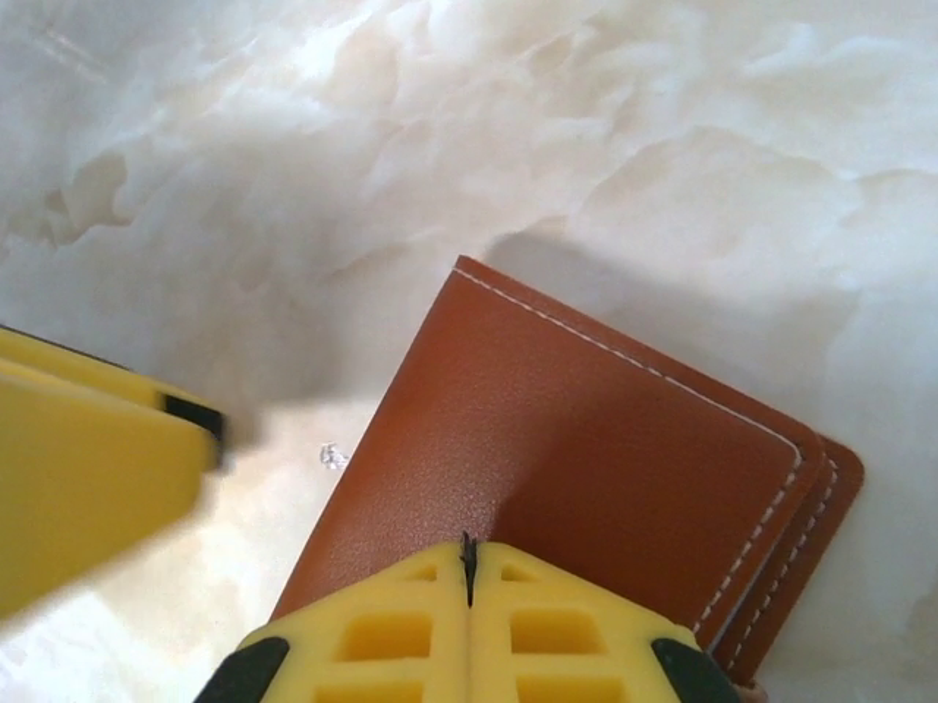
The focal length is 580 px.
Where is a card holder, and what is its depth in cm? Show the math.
Pixel: (532, 428)
Opposite edges: (365, 433), (772, 636)
Apparent size = √((772 − 365)² + (636 − 433)²) = 455 px
Physical size ≈ 7.8 cm
Depth = focal length × physical size / apparent size = 580 × 7.8 / 455 = 9.9 cm
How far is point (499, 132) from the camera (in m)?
0.128
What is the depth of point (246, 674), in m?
0.057
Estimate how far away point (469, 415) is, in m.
0.104
